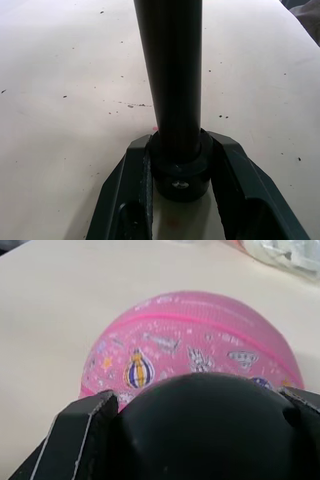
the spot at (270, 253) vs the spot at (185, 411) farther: spot at (270, 253)
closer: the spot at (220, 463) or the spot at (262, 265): spot at (220, 463)
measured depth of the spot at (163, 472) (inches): 2.8
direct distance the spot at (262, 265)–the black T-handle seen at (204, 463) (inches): 22.2
